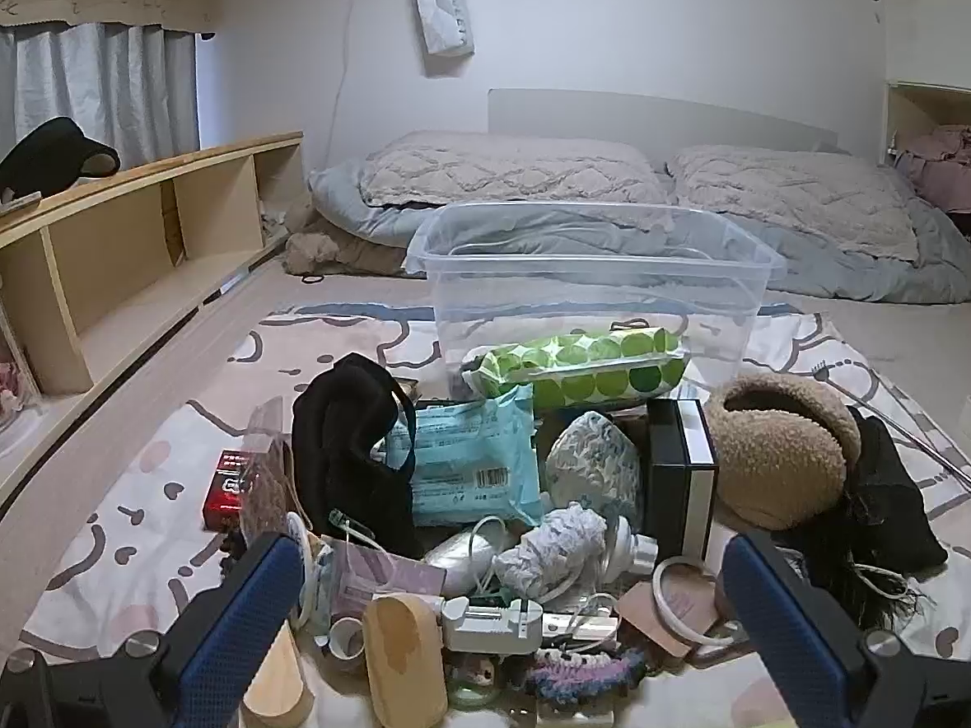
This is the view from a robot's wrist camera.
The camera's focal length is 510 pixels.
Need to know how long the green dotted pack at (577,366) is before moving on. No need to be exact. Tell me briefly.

Approximately 0.17 metres.

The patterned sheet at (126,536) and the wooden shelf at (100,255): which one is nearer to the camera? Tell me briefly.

The patterned sheet is closer to the camera.

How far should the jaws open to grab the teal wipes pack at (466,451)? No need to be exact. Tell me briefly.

Probably around 0.09 metres.

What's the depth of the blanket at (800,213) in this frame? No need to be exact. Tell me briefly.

Somewhere near 1.01 metres.

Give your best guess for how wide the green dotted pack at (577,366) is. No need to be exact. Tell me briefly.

Something like 0.06 metres.

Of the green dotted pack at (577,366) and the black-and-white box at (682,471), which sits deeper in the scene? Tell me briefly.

The green dotted pack, by depth.

